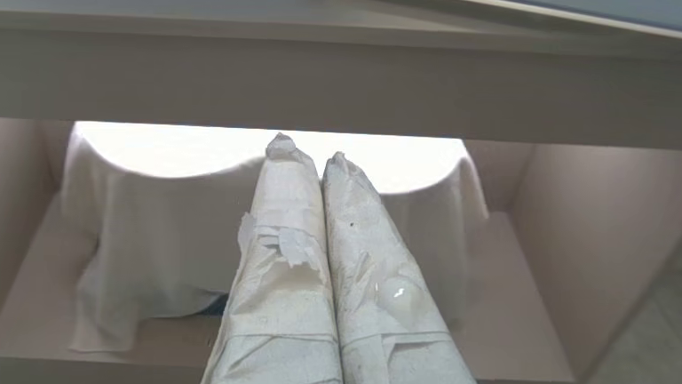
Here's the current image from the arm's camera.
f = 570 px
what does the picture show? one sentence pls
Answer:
A gripper with two white-taped fingers reaches toward a light cloth draped inside a beige open compartment.
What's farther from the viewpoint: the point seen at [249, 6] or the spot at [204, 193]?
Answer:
The spot at [204, 193]
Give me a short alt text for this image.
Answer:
Taped gripper fingers facing a cloth-draped compartment
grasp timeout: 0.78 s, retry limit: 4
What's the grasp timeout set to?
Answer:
0.78 s
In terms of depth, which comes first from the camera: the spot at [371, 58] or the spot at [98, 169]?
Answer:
The spot at [371, 58]
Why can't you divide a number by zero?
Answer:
Because no number multiplied by zero gives back a nonzero number, and zero over zero has no single answer, so the result is undefined.
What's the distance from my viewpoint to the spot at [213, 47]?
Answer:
45 centimetres
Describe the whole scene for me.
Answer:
Two gripper fingers wrapped in worn, torn white tape point into an open beige compartment. Inside, a pale cloth is draped over something, with its top brightly overexposed. A flat beige edge runs across the frame above the opening.
